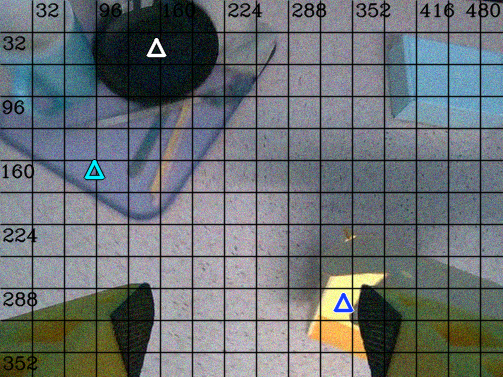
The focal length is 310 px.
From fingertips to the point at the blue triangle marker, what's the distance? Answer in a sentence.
It measures 266 mm.
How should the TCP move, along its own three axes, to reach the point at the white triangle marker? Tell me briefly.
Should be 124 mm left, 57 mm up and 337 mm forward.
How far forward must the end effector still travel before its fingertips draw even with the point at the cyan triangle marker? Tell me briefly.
Around 240 mm forward.
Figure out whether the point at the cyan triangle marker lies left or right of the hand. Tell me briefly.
left
